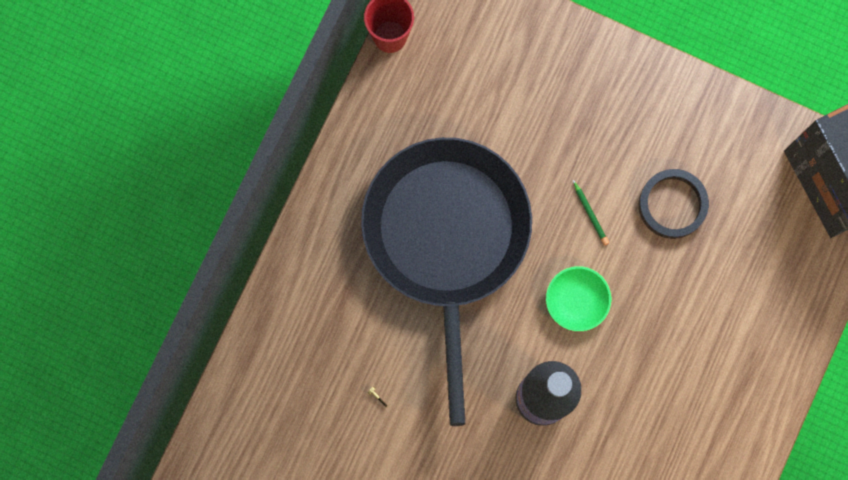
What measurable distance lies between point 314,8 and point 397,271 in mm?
1011

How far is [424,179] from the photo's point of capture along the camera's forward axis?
100.76 inches

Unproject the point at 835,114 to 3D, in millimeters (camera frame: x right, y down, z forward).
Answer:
(544, -166, 2369)

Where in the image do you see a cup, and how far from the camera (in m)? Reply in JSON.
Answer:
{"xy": [389, 23], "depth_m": 2.593}

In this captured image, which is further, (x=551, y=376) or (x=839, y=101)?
(x=839, y=101)

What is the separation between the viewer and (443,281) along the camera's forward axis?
2.538m

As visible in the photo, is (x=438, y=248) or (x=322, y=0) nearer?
(x=438, y=248)

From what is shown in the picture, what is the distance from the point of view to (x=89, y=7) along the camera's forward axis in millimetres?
3402

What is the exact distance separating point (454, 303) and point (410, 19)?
40.3 centimetres

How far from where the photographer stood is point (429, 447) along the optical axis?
250.7 cm

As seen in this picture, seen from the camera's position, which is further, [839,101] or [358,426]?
[839,101]

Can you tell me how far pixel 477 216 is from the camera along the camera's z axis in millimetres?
2552

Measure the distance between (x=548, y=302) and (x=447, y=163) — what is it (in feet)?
0.813

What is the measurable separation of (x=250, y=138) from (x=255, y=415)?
37.95 inches

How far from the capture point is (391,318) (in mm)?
2533

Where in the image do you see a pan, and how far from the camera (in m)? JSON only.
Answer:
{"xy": [447, 232], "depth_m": 2.548}

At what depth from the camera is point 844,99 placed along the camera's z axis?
3385mm

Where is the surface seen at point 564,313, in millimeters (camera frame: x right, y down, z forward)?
(198, 104, 2531)

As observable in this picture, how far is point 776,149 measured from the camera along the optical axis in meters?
2.573
